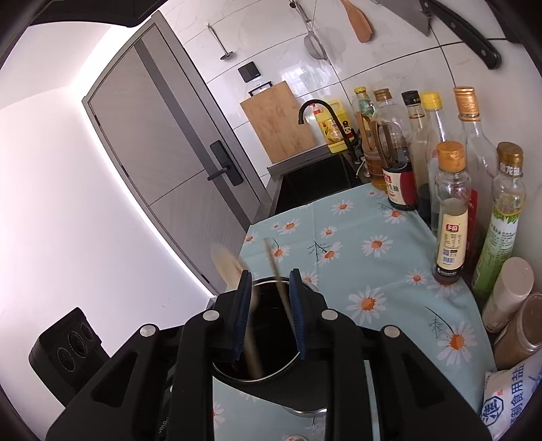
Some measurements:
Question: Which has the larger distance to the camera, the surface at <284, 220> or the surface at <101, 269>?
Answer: the surface at <101, 269>

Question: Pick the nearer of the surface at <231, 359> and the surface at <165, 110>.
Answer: the surface at <231, 359>

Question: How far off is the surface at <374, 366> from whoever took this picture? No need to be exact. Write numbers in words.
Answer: six centimetres

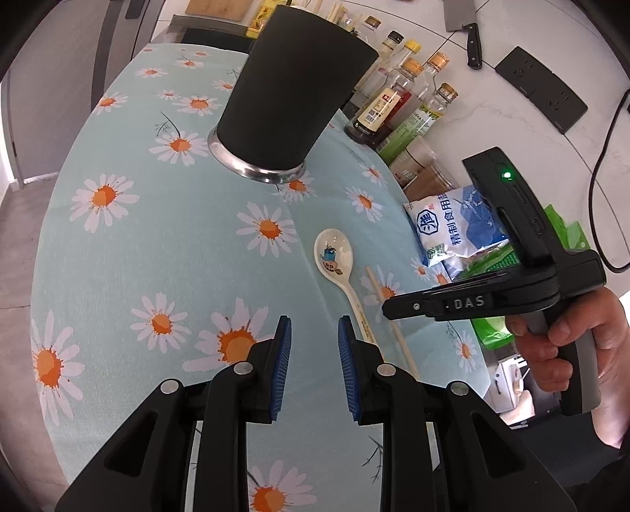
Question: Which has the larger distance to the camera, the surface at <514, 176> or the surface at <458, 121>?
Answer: the surface at <458, 121>

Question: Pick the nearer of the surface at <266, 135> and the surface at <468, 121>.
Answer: the surface at <266, 135>

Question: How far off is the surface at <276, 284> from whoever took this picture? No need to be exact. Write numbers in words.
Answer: eighteen centimetres

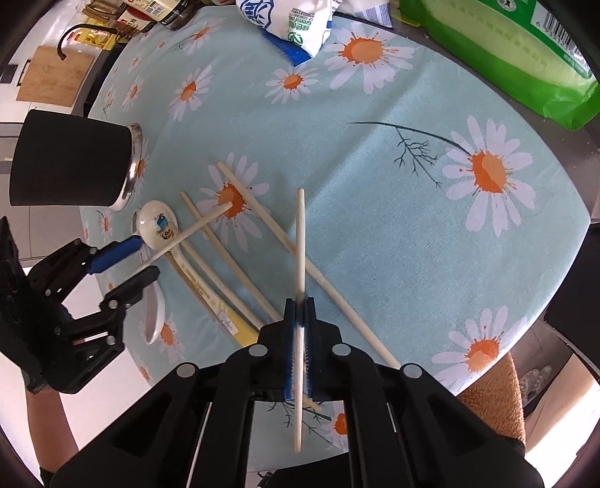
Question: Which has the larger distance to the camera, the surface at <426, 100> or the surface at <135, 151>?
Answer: the surface at <135, 151>

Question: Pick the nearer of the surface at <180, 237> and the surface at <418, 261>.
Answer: the surface at <418, 261>

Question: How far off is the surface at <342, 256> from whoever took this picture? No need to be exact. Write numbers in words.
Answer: twelve centimetres

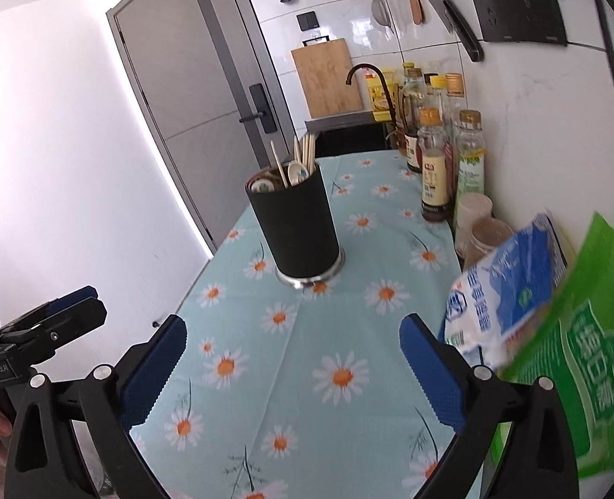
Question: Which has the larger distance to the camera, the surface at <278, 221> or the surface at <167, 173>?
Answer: the surface at <167, 173>

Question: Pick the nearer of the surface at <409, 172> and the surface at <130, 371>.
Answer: the surface at <130, 371>

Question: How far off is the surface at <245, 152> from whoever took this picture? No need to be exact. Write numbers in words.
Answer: one hundred forty-two centimetres

